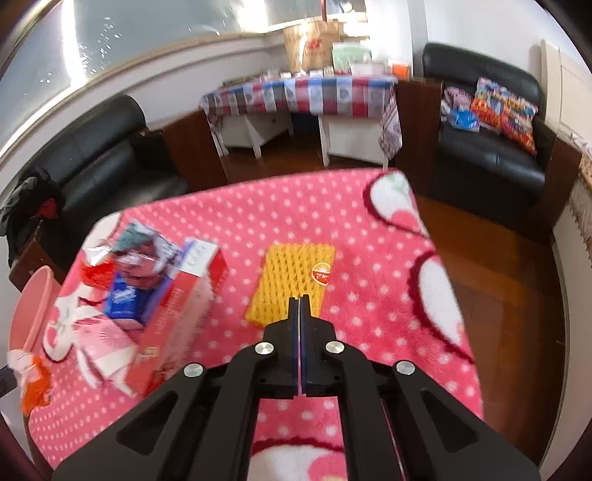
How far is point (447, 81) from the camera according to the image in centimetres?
82.0

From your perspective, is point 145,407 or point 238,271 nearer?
point 145,407

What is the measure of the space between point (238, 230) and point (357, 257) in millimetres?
130

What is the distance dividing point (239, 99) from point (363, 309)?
142.4cm

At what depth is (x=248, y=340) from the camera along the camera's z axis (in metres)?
0.161

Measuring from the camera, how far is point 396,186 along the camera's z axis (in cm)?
23.5

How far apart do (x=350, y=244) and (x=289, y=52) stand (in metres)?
1.559

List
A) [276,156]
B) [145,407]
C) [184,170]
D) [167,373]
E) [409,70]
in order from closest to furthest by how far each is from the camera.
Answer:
1. [145,407]
2. [167,373]
3. [184,170]
4. [409,70]
5. [276,156]

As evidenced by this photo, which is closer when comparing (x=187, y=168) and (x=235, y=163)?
(x=187, y=168)

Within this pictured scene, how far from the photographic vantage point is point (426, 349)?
0.409 feet

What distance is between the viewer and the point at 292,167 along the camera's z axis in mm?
1332

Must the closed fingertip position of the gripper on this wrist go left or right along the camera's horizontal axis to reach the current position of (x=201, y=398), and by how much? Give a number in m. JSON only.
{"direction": "left", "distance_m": 0.032}

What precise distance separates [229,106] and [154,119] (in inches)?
20.16

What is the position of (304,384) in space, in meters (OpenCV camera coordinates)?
(0.003, 0.047, 0.066)

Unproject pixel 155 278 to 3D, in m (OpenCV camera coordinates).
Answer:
(-0.111, 0.027, 0.154)

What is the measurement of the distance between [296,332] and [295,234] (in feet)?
0.462

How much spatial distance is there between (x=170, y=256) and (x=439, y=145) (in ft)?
3.097

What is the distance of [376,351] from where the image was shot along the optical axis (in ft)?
0.454

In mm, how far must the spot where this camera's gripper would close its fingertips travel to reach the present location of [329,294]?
54

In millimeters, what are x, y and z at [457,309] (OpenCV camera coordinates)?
(121, 49, 136)

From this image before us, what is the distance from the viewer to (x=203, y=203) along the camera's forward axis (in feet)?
0.898

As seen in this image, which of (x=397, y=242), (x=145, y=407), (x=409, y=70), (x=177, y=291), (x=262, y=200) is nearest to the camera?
(x=145, y=407)

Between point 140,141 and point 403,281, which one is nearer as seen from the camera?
point 403,281

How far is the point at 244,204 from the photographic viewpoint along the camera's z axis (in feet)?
0.846

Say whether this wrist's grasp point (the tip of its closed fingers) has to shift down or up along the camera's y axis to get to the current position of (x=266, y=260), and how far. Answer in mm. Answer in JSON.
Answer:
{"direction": "up", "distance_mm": 23}

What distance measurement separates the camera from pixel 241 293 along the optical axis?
191mm

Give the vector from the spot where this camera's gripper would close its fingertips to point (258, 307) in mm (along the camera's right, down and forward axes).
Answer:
(-30, 11, 37)
